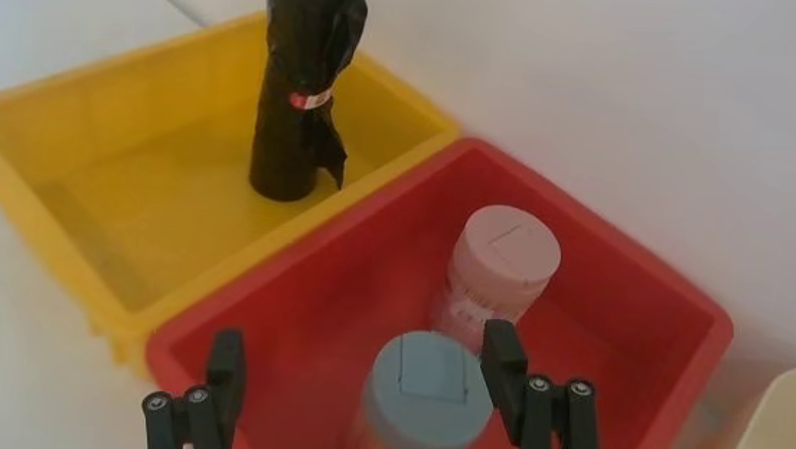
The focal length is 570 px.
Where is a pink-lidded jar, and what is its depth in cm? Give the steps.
Location: (503, 262)
Opposite edges: (452, 253), (533, 301)
Span in the image = √((533 - 452)² + (301 - 253)²) = 94 px
True span ≈ 4.6 cm
Depth = focal length · true span / span in the image = 570 · 4.6 / 94 = 27.9 cm
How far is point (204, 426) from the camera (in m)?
0.138
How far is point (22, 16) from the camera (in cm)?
46.4
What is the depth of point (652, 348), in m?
0.314
